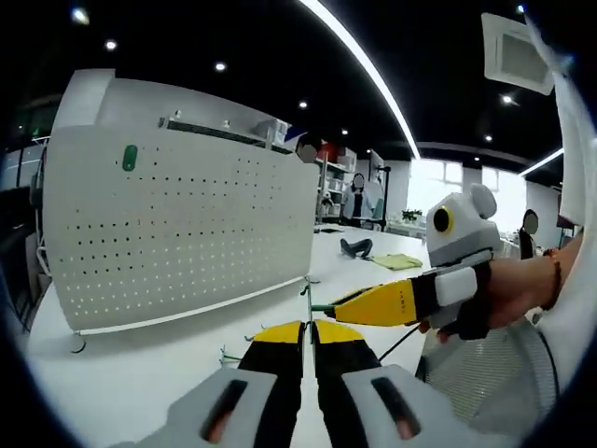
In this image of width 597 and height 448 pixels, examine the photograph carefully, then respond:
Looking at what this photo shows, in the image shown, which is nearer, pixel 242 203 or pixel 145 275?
pixel 145 275

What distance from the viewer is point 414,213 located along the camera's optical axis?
364.5cm

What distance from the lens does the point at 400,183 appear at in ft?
17.00

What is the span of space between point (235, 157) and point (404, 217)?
13.315ft

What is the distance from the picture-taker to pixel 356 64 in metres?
2.06

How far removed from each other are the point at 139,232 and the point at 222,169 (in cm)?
20.9

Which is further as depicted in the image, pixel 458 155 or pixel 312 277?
pixel 458 155

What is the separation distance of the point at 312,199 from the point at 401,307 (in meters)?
0.54

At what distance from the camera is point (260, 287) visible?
510 mm

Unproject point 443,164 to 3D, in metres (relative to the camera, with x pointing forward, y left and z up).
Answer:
(4.533, -4.118, 1.873)

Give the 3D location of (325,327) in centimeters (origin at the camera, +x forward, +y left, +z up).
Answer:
(9.3, -1.1, -5.1)

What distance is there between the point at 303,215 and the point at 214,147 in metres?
0.33

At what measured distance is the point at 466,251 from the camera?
126 mm

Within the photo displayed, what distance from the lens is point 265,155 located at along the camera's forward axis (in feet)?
1.47

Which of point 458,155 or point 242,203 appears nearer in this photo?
point 242,203

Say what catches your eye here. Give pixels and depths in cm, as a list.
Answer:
- pegboard [187, 224]: 33.1 cm

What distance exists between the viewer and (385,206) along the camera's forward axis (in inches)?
84.39

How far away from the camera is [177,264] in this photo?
1.064ft
